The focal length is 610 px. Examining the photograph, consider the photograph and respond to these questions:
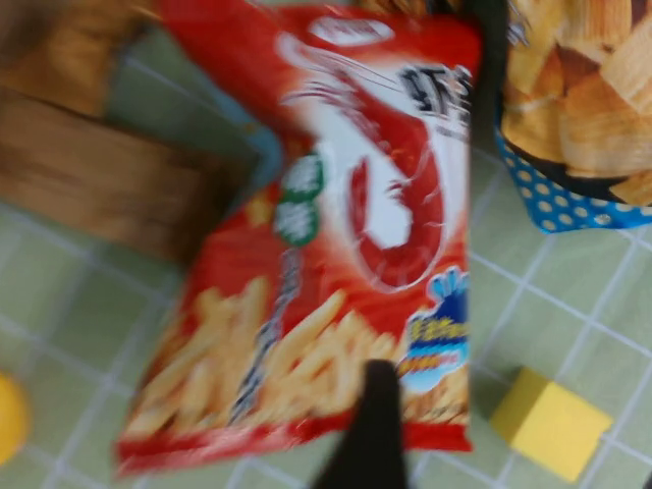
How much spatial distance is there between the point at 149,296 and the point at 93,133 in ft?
0.26

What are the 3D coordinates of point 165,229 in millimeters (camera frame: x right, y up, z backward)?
(-72, 11, -285)

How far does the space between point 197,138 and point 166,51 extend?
0.04m

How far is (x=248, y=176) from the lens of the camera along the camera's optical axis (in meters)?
0.29

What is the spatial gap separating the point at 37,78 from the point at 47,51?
13 millimetres

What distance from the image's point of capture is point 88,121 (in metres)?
0.28

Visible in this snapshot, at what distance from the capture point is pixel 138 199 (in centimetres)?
28.3

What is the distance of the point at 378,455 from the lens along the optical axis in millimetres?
78

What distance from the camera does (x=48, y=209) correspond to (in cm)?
28.2

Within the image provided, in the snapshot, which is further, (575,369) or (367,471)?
(575,369)

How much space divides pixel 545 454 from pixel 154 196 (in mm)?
216

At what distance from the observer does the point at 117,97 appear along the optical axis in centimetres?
30.1

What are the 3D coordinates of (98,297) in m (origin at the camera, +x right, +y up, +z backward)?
(-0.108, -0.022, -0.299)

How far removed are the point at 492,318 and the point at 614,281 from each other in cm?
6.7

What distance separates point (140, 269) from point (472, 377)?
6.90 inches

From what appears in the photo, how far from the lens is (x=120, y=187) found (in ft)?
0.93

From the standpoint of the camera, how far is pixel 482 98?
316 mm

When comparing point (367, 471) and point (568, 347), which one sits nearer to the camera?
point (367, 471)

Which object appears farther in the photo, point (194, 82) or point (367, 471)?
point (194, 82)

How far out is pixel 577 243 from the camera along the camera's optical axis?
321mm

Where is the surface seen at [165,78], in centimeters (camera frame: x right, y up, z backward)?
(-7.7, 8.5, -30.2)
